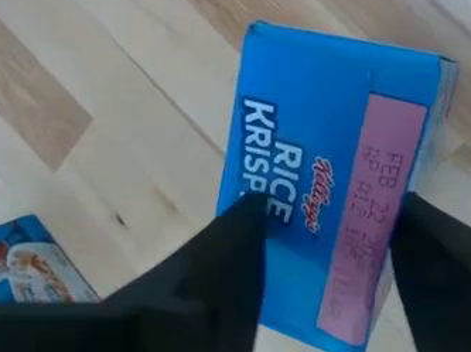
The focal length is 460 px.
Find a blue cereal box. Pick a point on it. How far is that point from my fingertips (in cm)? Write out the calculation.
Where the fingertips would meet: pixel (328, 212), depth: about 10.9 cm
Blue cereal box: pixel (342, 98), depth: about 9.7 cm
Ahead = object depth - fingertip depth = 9.7 - 10.9 = -1.2 cm
Right of the fingertips: about 0.2 cm
Down from the fingertips: about -2.6 cm
Total distance = sqrt(ahead^2 + right^2 + down^2) = sqrt((-1.2)^2 + 0.2^2 + (-2.6)^2) = 2.9 cm
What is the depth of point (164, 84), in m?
0.237
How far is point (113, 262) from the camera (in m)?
0.265
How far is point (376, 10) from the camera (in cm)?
20.3
